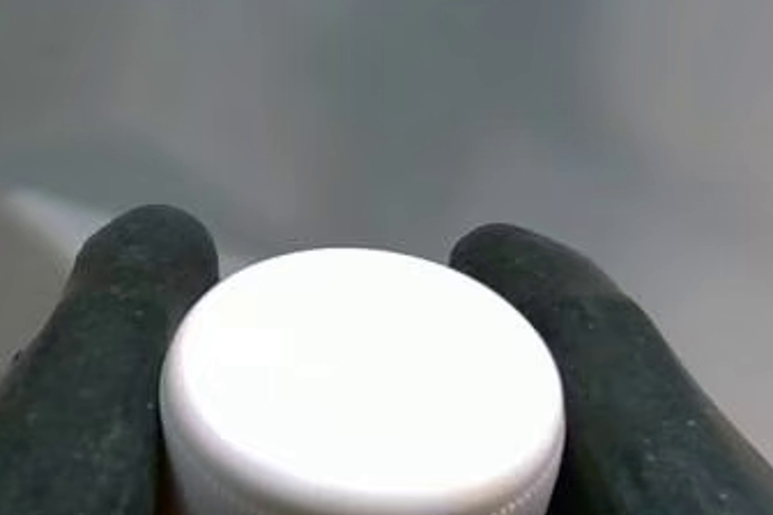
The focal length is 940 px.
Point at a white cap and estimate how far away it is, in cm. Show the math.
Pixel: (362, 408)
Edge pixels: (170, 471), (563, 440)
Size in the image = sqrt((563 - 170)^2 + (471 - 440)^2) = 394 px
Real size ≈ 2.6 cm
Distance = focal length * real size / size in the image = 940 * 2.6 / 394 = 6.2 cm
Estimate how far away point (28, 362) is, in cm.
6.9
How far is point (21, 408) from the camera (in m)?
0.064
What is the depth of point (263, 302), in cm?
7.0
